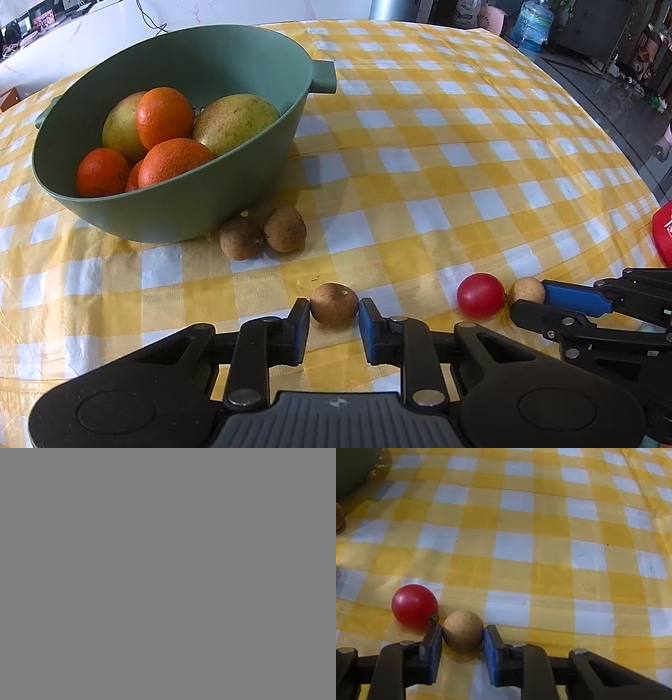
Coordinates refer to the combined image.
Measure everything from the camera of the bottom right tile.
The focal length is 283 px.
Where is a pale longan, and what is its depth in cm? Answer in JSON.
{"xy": [463, 630], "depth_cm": 13.8}
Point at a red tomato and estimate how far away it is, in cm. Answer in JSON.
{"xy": [414, 606], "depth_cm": 17.0}
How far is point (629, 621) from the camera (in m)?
0.175
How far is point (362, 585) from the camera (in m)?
0.205
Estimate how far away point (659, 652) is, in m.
0.158
